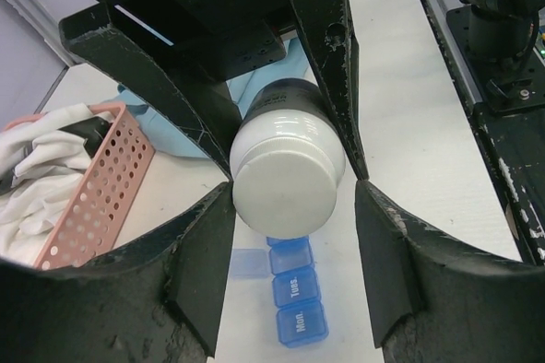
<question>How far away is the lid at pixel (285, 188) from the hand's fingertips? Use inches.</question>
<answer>0.7 inches</answer>
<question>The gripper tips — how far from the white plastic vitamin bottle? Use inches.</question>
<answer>1.1 inches</answer>
